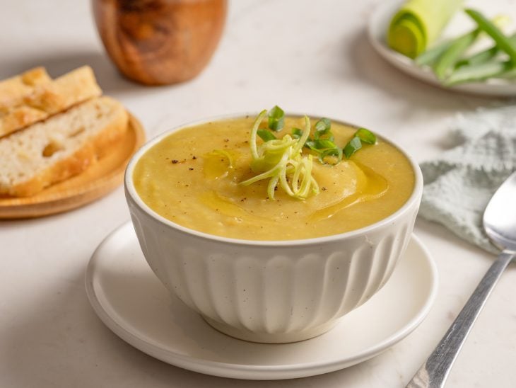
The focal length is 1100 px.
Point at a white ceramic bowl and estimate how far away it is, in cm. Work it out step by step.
Location: (271, 269)
Edge pixels: (145, 258), (389, 275)
Size in the image = sqrt((389 - 145)^2 + (275 - 258)^2) = 245 px
True size: about 10.8 cm
Distance from the camera = focal length * true size / size in the image = 1100 * 10.8 / 245 = 48.5 cm
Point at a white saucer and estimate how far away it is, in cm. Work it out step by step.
Location: (232, 355)
Edge pixels: (94, 307), (413, 327)
Size in the image = sqrt((413 - 94)^2 + (327 - 307)^2) = 320 px
True size: about 15.2 cm
Distance from the camera = focal length * true size / size in the image = 1100 * 15.2 / 320 = 52.2 cm
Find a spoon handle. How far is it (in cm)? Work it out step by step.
Location: (459, 330)
Edge pixels: (422, 386), (509, 250)
Size in the image = sqrt((509 - 422)^2 + (386 - 250)^2) = 161 px
True size: about 7.5 cm
Distance from the camera = focal length * true size / size in the image = 1100 * 7.5 / 161 = 51.2 cm
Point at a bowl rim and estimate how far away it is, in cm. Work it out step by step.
Location: (266, 243)
Edge pixels: (124, 182), (418, 203)
Size in the image = sqrt((418 - 124)^2 + (203 - 182)^2) = 295 px
True size: about 13.1 cm
Distance from the camera = focal length * true size / size in the image = 1100 * 13.1 / 295 = 48.8 cm
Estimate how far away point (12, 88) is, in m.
0.749
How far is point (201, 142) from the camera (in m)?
0.546
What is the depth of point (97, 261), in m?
0.564
